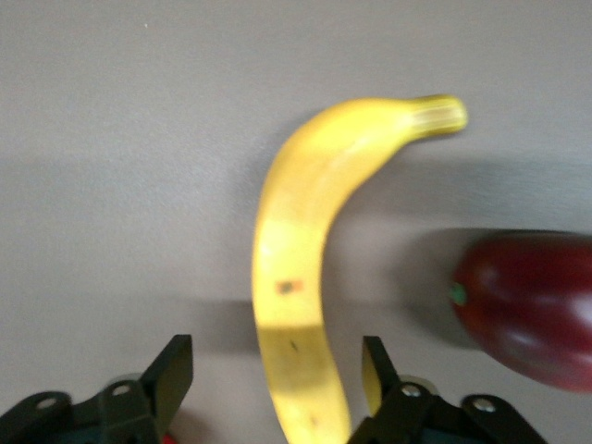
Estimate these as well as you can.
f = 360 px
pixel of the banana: (297, 250)
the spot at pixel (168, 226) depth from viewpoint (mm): 196
